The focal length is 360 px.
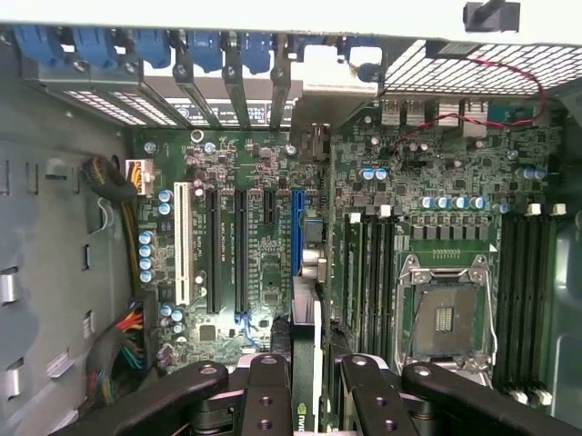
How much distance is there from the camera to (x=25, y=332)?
0.149m

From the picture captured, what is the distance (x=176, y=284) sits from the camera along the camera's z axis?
0.248 metres

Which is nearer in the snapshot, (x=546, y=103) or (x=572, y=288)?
(x=546, y=103)

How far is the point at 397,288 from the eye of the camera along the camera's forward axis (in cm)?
27.2

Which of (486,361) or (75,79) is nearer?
(75,79)

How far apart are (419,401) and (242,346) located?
0.629 feet

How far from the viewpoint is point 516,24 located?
0.114 m

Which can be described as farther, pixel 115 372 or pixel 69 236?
pixel 115 372

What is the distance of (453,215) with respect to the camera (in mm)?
271

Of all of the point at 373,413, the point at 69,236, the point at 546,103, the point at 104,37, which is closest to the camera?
the point at 373,413

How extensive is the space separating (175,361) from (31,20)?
0.752 ft

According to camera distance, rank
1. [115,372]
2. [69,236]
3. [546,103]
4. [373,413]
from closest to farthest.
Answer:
[373,413], [69,236], [115,372], [546,103]

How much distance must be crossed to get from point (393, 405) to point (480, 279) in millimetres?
227

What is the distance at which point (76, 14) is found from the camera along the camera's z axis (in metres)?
0.103

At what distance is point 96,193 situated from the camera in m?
0.194

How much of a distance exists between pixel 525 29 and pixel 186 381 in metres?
0.147

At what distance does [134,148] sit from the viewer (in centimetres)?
25.2

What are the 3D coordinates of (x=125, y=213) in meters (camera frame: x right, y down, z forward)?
(-0.112, -0.006, 0.242)

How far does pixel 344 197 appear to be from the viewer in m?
0.265

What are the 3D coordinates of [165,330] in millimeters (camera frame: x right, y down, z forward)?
(-92, 79, 261)

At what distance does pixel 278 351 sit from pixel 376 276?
0.526 feet

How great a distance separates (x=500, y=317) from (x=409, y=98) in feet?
0.600

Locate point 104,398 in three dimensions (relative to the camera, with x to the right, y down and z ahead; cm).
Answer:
(-10.2, 9.7, 19.5)
